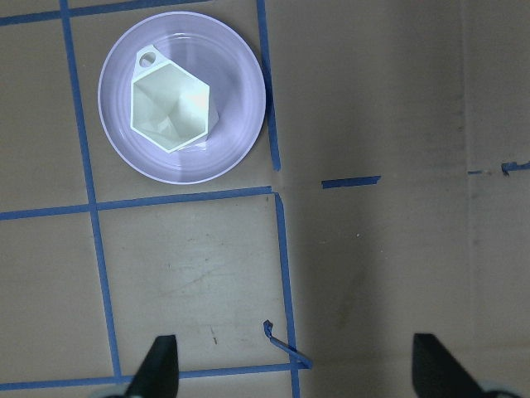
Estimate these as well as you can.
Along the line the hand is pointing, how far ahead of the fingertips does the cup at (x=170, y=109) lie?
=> 12.6 inches.
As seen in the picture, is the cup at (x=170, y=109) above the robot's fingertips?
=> Yes.
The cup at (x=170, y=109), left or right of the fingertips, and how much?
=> 5.1 inches to the left.
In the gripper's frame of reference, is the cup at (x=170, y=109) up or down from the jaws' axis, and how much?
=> 5.3 inches up.
